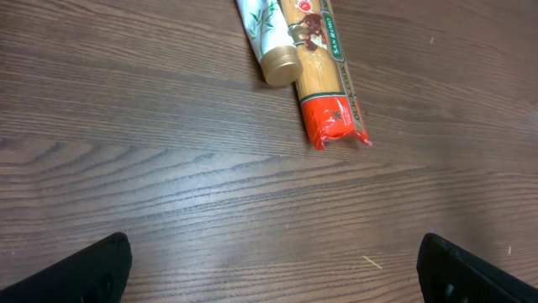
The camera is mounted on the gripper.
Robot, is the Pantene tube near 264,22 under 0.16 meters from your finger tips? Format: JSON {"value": false}
